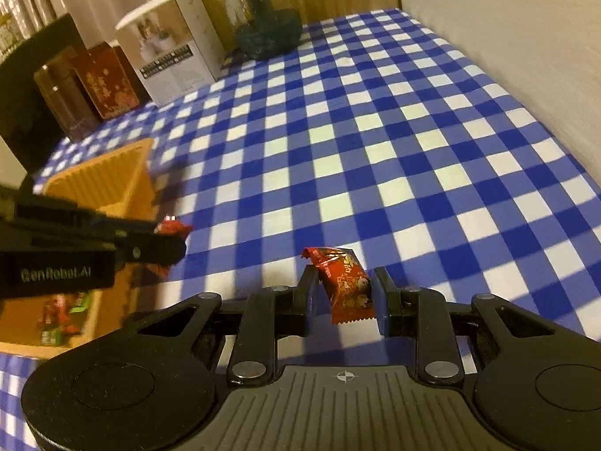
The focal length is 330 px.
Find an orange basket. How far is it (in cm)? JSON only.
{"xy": [112, 184], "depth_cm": 36.2}
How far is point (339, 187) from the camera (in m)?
0.312
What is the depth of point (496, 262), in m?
0.228
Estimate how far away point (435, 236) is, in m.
0.255
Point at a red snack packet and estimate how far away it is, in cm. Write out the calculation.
Pixel: (344, 279)
Endpoints: (325, 289), (364, 272)
Apparent span = sqrt((364 - 325)^2 + (289 - 272)^2) = 43 px
Actual span ≈ 1.9 cm
Distance from the camera = focal length * actual span / apparent span = 330 * 1.9 / 43 = 14.6 cm
